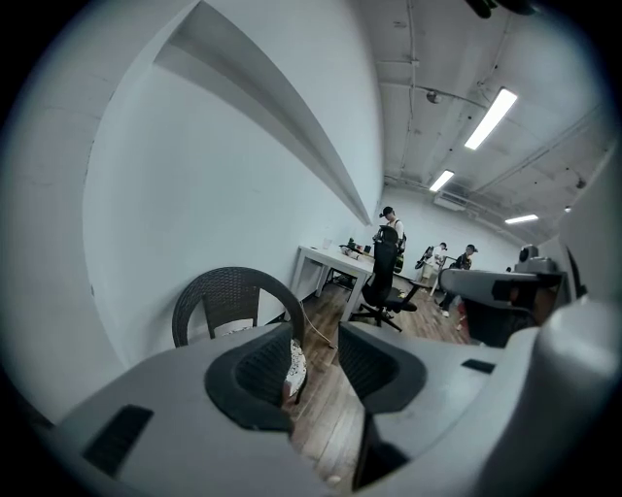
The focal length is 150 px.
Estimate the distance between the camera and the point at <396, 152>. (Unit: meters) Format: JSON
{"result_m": 2.833}
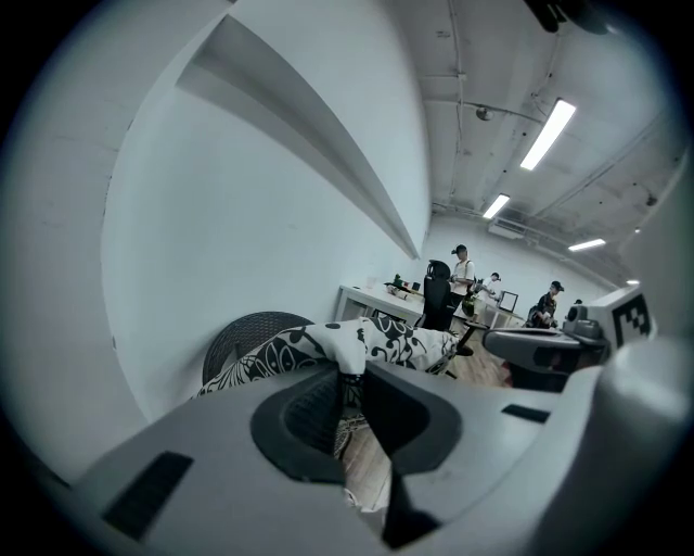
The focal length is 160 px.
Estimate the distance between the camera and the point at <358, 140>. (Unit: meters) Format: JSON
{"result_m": 0.624}
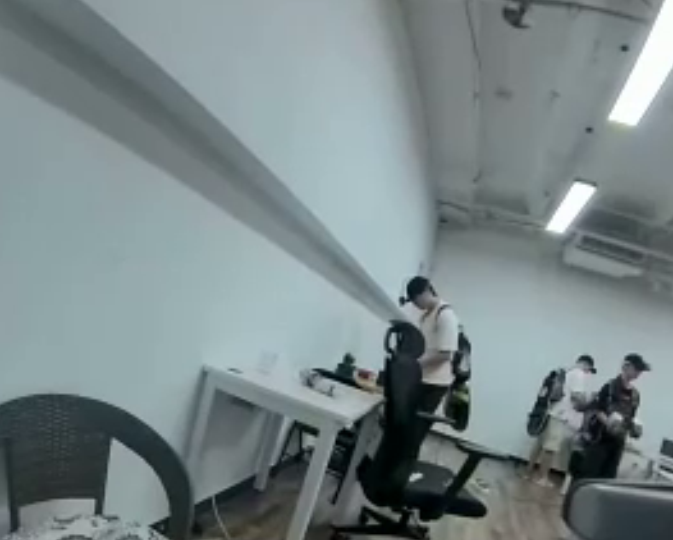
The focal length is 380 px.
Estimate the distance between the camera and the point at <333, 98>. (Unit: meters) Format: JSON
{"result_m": 1.717}
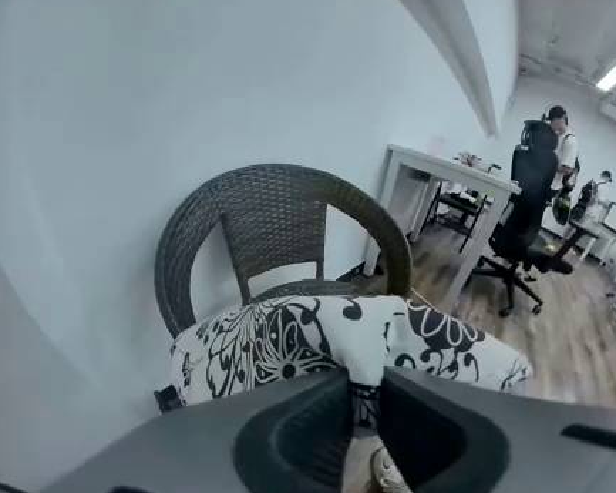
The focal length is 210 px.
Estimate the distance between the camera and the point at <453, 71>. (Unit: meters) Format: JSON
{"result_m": 0.997}
